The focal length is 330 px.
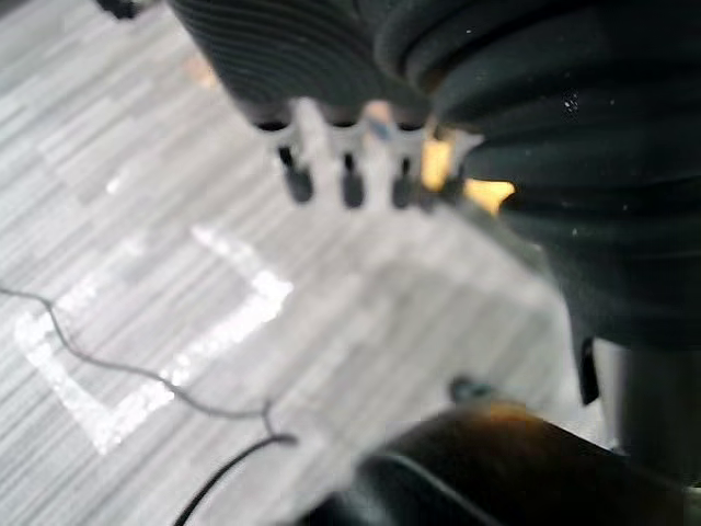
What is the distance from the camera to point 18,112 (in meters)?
0.846

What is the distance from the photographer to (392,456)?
126 mm

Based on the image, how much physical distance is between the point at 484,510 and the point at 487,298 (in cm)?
52.8

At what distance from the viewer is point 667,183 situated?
76mm

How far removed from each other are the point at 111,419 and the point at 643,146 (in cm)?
75.9

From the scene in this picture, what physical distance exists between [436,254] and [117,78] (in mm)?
914

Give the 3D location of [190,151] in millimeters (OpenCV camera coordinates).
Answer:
(-396, -280, 770)

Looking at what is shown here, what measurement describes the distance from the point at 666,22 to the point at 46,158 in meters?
1.106

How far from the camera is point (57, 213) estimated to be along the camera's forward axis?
73.2cm

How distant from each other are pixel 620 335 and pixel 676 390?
0.022 m

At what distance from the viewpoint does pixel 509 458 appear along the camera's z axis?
113mm

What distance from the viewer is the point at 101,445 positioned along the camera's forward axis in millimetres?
564

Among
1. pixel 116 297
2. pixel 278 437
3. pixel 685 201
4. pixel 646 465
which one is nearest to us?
pixel 685 201

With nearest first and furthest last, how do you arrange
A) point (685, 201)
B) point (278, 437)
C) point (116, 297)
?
point (685, 201)
point (278, 437)
point (116, 297)

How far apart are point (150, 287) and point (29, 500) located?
0.396 m

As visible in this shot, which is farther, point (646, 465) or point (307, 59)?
point (646, 465)

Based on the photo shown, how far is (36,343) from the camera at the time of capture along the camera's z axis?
0.631 meters

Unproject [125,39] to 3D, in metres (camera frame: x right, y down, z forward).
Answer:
(-0.625, -0.616, 0.877)

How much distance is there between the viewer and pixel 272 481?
0.526 meters

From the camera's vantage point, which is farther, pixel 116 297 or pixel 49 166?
pixel 49 166

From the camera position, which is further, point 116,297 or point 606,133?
point 116,297

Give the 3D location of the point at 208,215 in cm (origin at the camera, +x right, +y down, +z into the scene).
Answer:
(-32.6, -12.3, 71.1)

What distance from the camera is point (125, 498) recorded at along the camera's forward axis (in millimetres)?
535
